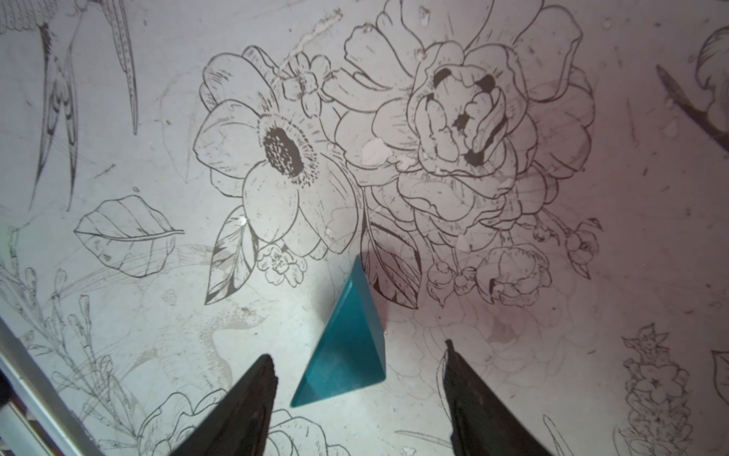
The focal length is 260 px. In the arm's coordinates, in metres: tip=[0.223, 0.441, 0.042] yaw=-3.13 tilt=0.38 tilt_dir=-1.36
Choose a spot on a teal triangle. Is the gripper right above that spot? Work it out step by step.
Teal triangle: at (347, 347)
Spot straight below the gripper: (360, 367)
Gap right in the image ~ -0.004 m
Gap up in the image ~ 0.007 m
Image right, in the arm's axes = (cos(yaw), sin(yaw)) = (cos(-3.13), sin(-3.13)) = (-1.000, -0.012)
Image up, in the arm's axes = (-sin(yaw), cos(yaw)) = (0.012, -1.000)
Move = gap right * image right + gap up * image up = -0.004 * (-1.000, -0.012) + 0.007 * (0.012, -1.000) = (0.004, -0.007) m
Goal = tip + move = (0.223, 0.441) + (0.004, -0.007) = (0.227, 0.434) m
Length of the move = sqrt(0.004**2 + (-0.007)**2) = 0.008 m
Lined up (within 0.02 m)? 0.008 < 0.02, so yes
